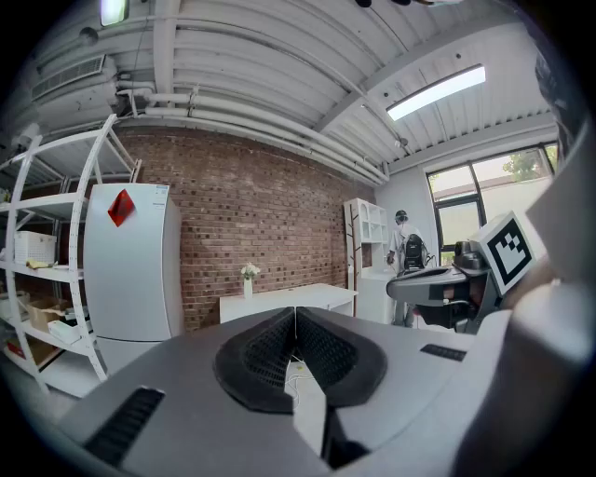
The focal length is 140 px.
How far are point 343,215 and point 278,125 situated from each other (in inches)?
61.45

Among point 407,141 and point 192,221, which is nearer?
point 192,221

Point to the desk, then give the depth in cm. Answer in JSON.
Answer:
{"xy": [289, 301], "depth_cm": 111.6}

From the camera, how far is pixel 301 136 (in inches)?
60.17

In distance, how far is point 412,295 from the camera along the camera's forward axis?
0.146m

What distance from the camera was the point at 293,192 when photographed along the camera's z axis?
170.4 cm

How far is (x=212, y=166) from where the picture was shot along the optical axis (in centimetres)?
122.0

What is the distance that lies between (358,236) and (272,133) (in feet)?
5.480

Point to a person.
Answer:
(404, 245)

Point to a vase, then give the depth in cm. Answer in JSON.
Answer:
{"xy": [248, 291], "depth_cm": 115.5}

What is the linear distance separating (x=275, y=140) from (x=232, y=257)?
4.616 ft

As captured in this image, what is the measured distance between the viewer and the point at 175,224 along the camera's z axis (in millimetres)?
821

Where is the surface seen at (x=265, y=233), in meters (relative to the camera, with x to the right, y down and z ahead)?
(-0.323, -0.064, 1.471)

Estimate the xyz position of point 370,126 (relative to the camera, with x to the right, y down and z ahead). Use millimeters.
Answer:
(1081, -1660, 1587)

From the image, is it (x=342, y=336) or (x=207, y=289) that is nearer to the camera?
(x=342, y=336)

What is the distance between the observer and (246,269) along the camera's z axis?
1134mm

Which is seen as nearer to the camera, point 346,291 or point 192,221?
point 192,221

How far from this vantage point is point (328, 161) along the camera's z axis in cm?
194.6

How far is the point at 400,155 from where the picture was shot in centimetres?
214.0

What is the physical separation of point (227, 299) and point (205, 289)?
0.760ft
